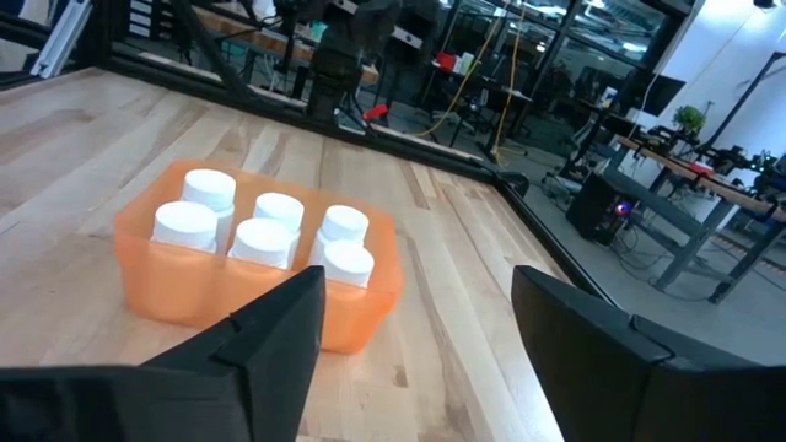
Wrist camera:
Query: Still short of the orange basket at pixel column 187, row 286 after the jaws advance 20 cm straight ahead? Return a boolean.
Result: False
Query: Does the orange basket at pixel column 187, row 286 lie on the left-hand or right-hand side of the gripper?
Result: Left
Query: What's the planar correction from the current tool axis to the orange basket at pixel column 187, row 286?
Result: 13.4 cm to the left, then 6.8 cm down
